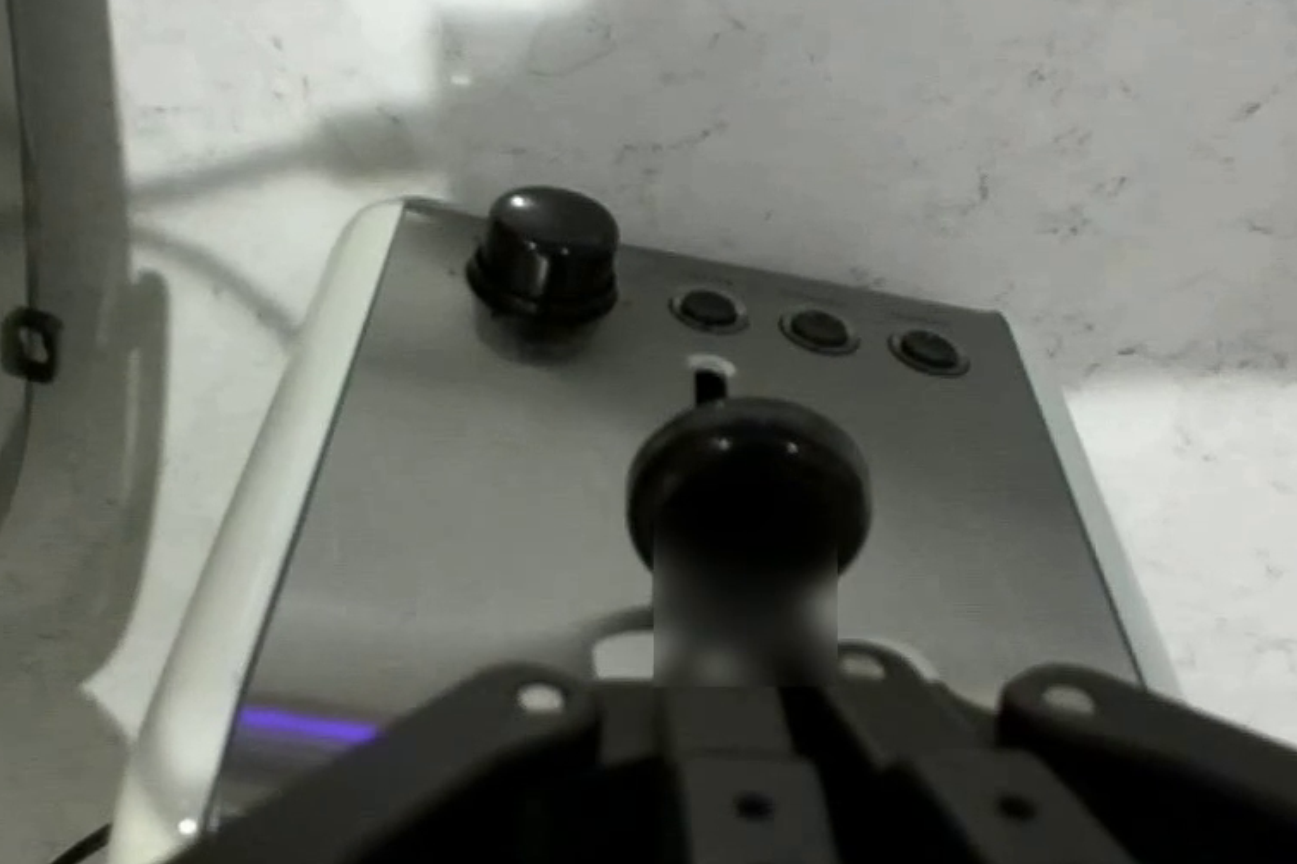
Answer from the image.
Find the black dial. Give the pixel, then the depth in metres.

(551, 259), 0.230 m

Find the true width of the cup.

Not in the image.

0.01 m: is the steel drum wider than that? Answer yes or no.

Steel drum not found.

